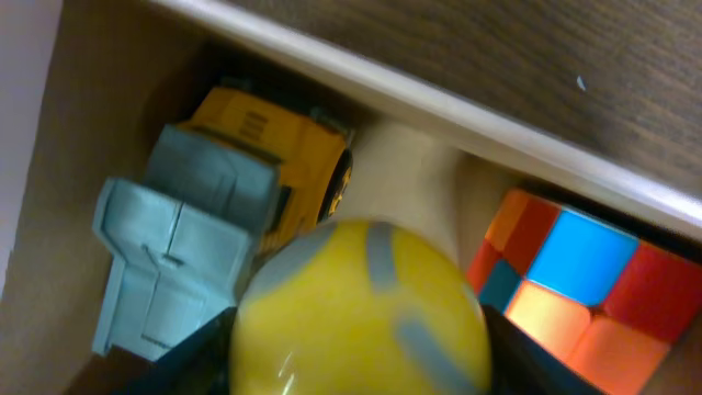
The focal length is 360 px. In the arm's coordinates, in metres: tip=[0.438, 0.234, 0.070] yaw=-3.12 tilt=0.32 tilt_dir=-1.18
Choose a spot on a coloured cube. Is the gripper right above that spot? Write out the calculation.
Coloured cube: pixel (654, 300)
Going straight down, the gripper lands at: (367, 248)
Offset right in the picture ≈ 0.091 m
Offset up in the picture ≈ 0.002 m
Picture right, in the arm's axes = (cos(yaw), sin(yaw)) = (cos(-3.12), sin(-3.12)) = (-1.000, -0.022)
Picture up, in the arm's axes = (-sin(yaw), cos(yaw)) = (0.022, -1.000)
Move = offset right × picture right + offset up × picture up = 0.091 × (-1.000, -0.022) + 0.002 × (0.022, -1.000) = (-0.091, -0.004) m
Target = tip + move = (0.438, 0.234) + (-0.091, -0.004) = (0.347, 0.230) m
Length of the move = √((-0.091)² + (-0.004)²) = 0.091 m
Lined up (within 0.02 m)? 0.091 ≥ 0.02, so no
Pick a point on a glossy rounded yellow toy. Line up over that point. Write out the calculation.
Glossy rounded yellow toy: pixel (359, 324)
Going straight down, the gripper lands at: (367, 248)
Offset right in the picture ≈ 0.006 m (measured parallel to the ground, though from here the point appears left of the landing spot)
Offset up in the picture ≈ 0.014 m (measured parallel to the ground, though from here the point appears below the landing spot)
Picture right, in the arm's axes = (cos(yaw), sin(yaw)) = (cos(-3.12), sin(-3.12)) = (-1.000, -0.022)
Picture up, in the arm's axes = (-sin(yaw), cos(yaw)) = (0.022, -1.000)
Move = offset right × picture right + offset up × picture up = 0.006 × (-1.000, -0.022) + 0.014 × (0.022, -1.000) = (-0.006, -0.014) m
Target = tip + move = (0.438, 0.234) + (-0.006, -0.014) = (0.432, 0.220) m
Length of the move = √((-0.006)² + (-0.014)²) = 0.015 m
Lined up before the move (within 0.02 m)? 0.015 < 0.02, so yes
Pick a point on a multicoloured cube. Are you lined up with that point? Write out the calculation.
Multicoloured cube: pixel (598, 292)
Going straight down, the gripper lands at: (367, 248)
Offset right in the picture ≈ 0.075 m
Offset up in the picture ≈ 0.003 m
Picture right, in the arm's axes = (cos(yaw), sin(yaw)) = (cos(-3.12), sin(-3.12)) = (-1.000, -0.022)
Picture up, in the arm's axes = (-sin(yaw), cos(yaw)) = (0.022, -1.000)
Move = offset right × picture right + offset up × picture up = 0.075 × (-1.000, -0.022) + 0.003 × (0.022, -1.000) = (-0.075, -0.005) m
Target = tip + move = (0.438, 0.234) + (-0.075, -0.005) = (0.363, 0.229) m
Length of the move = √((-0.075)² + (-0.005)²) = 0.075 m
Lined up (within 0.02 m)? 0.075 ≥ 0.02, so no
